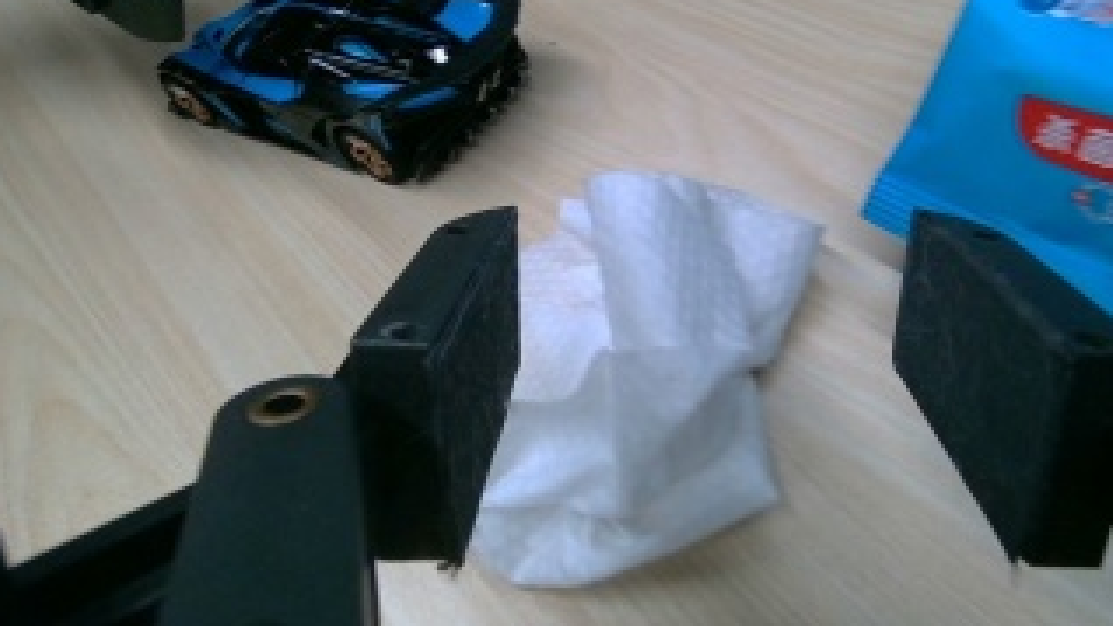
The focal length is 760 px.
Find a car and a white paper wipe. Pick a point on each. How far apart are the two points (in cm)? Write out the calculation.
Car: pixel (362, 75), depth ≈ 22.6 cm
White paper wipe: pixel (666, 281), depth ≈ 14.2 cm
Difference across the image ≈ 10.2 cm
Depth difference = 22.6 - 14.2 = 8.4 cm
Straight-line distance = sqrt(difference across the image^2 + depth difference^2) = sqrt(10.2^2 + 8.4^2) = 13.2 cm
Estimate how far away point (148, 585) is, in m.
0.062
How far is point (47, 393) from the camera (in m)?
0.198
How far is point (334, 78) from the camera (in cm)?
22.7
